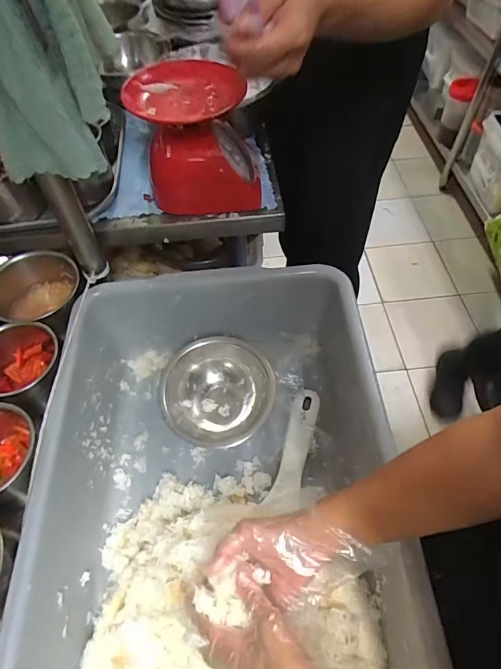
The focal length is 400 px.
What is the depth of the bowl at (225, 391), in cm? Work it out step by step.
Edges: (159, 392), (275, 391)
Real size ≈ 18.3 cm
Size in pixels = √((275 − 159)² + (392 − 391)²) = 116 px
Depth = focal length × real size ÷ size in pixels = 400 × 18.3 ÷ 116 = 63.1 cm
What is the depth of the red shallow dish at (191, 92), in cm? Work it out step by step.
Edges: (120, 92), (246, 92)
Real size ≈ 17.5 cm
Size in pixels = 246 − 120 = 126 px
Depth = focal length × real size ÷ size in pixels = 400 × 17.5 ÷ 126 = 55.6 cm
